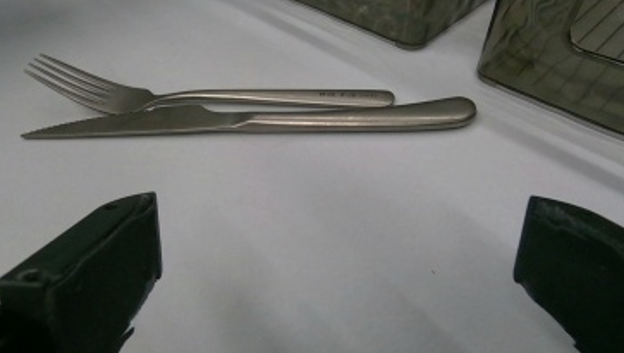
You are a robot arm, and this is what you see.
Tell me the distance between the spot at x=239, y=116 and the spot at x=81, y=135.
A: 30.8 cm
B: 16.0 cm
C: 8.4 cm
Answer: C
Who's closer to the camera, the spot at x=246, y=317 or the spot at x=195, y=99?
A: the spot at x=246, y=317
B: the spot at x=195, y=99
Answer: A
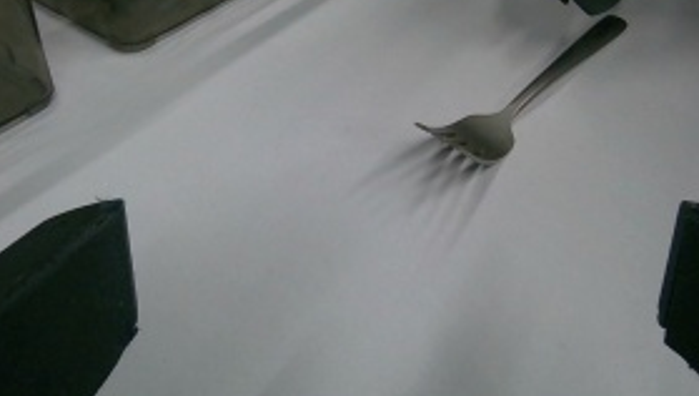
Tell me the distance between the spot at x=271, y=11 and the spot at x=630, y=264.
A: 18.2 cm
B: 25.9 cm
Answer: A
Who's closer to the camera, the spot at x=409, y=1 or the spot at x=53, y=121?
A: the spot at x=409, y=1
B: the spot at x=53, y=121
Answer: B
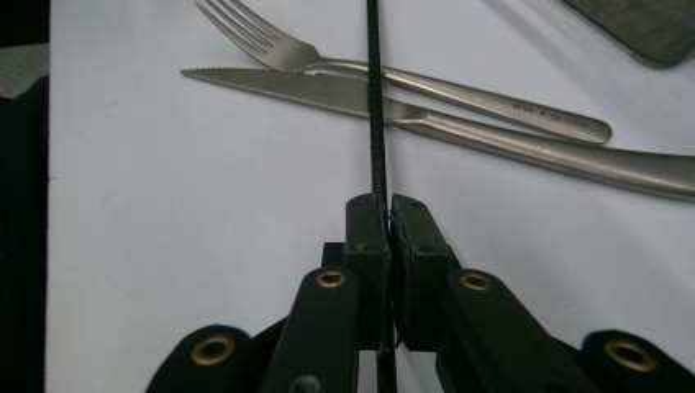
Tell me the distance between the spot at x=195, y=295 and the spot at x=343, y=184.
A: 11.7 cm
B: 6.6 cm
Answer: B
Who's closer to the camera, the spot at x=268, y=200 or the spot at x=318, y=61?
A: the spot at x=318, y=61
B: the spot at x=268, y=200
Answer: B
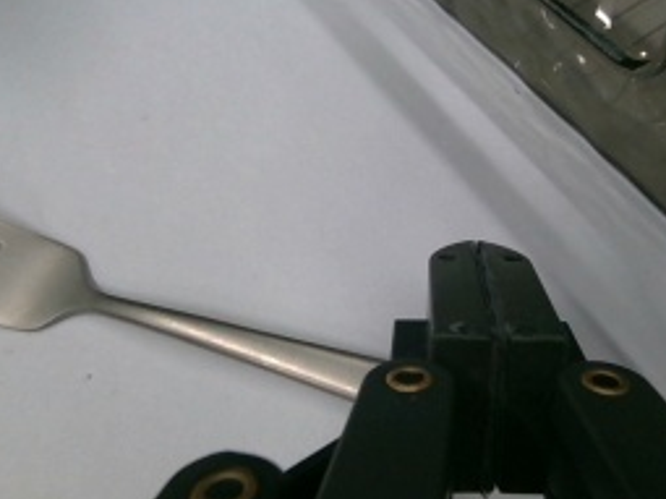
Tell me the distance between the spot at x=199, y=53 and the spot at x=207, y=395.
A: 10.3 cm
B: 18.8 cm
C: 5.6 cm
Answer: A
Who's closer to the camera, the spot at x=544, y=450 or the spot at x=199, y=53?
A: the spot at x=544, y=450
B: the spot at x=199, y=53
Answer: A
